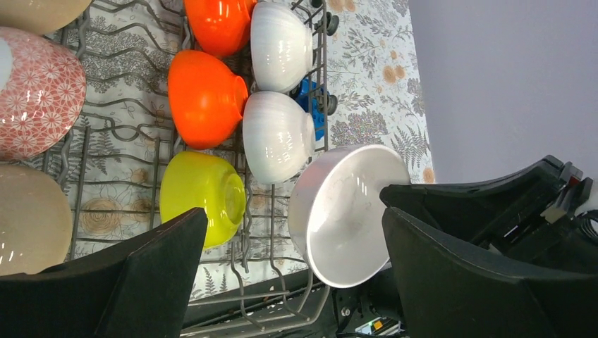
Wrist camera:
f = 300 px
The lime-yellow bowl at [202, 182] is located seventeen centimetres from the end effector's fingertips.
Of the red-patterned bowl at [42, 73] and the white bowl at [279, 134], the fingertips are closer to the white bowl.
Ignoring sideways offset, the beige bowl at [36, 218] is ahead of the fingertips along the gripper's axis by four centimetres.
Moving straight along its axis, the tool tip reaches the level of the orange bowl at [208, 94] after eighteen centimetres.
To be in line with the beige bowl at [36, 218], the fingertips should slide twenty centimetres to the left.
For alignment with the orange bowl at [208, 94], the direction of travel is left.
